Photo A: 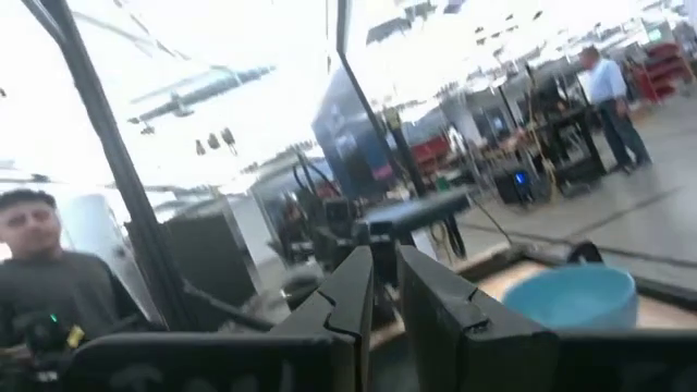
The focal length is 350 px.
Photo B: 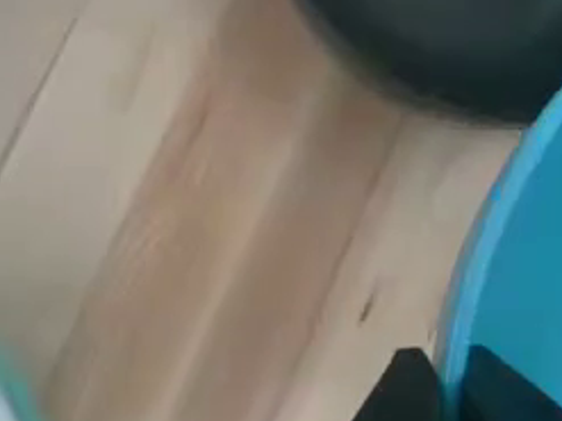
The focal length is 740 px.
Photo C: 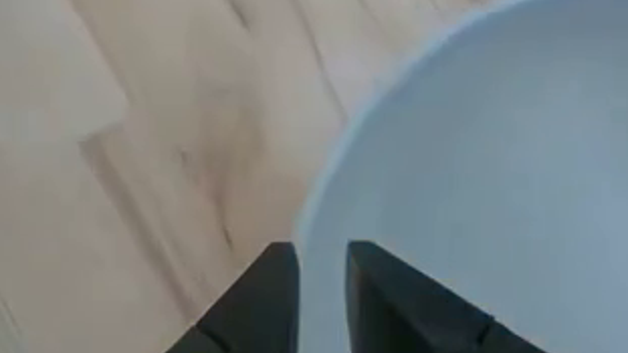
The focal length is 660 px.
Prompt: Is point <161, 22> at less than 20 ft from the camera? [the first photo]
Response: Yep

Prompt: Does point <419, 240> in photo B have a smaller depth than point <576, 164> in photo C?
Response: Nope

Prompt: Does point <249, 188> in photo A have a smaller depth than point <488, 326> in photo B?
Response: Nope

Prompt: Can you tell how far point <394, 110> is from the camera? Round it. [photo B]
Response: 1 ft

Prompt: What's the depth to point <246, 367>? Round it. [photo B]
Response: 1 ft

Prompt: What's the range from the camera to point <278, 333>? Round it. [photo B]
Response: 1 ft

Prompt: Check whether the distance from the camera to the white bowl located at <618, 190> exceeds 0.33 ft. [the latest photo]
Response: Yep

